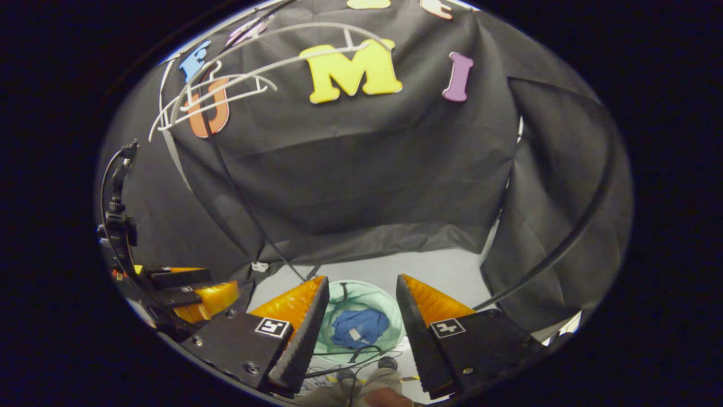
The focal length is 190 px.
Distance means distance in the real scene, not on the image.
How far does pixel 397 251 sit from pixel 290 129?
1.076 metres

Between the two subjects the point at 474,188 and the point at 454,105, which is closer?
the point at 454,105

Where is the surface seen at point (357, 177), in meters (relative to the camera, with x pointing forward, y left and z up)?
(0.812, 0.026, 0.155)

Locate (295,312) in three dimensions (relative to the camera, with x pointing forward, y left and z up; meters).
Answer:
(0.083, 0.039, -0.069)

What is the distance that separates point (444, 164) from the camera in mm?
802

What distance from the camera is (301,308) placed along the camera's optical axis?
3.50 inches

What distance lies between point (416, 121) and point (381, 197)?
461 millimetres

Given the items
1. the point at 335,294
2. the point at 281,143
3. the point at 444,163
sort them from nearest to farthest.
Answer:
the point at 335,294, the point at 281,143, the point at 444,163

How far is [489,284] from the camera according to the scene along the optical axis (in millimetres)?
862

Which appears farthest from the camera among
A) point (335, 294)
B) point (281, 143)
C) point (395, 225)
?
point (395, 225)

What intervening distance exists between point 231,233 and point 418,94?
1264mm

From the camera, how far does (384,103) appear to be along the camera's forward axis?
561 mm

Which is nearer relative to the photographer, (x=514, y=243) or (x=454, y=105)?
(x=454, y=105)

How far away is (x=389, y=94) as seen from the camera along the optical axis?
53.3 centimetres

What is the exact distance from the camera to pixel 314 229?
103.9 cm

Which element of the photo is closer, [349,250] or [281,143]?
[281,143]

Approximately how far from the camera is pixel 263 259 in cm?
100.5

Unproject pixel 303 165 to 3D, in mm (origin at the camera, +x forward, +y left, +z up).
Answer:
(729, 255, 204)

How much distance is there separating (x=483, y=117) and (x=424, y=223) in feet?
2.683

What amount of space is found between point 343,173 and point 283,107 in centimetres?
41.8

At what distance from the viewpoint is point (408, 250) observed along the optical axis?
1224 millimetres

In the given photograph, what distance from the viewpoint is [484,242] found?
103.6 cm

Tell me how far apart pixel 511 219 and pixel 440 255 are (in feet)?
1.942
